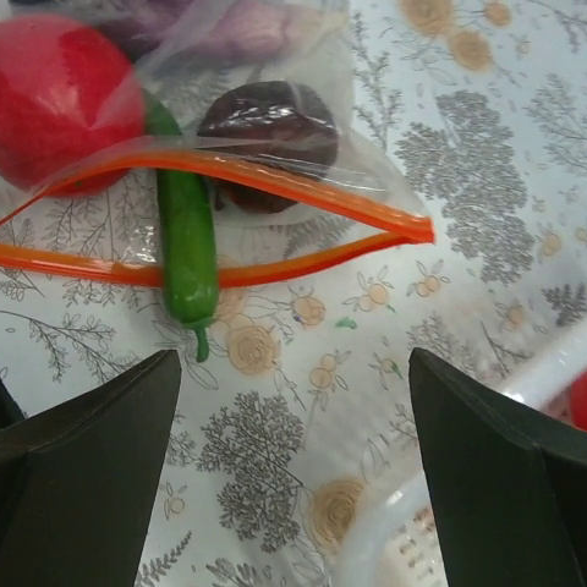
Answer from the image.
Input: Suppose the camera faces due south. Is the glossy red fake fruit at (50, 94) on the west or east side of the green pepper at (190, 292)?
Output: east
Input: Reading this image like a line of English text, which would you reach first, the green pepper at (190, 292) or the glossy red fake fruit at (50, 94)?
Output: the glossy red fake fruit
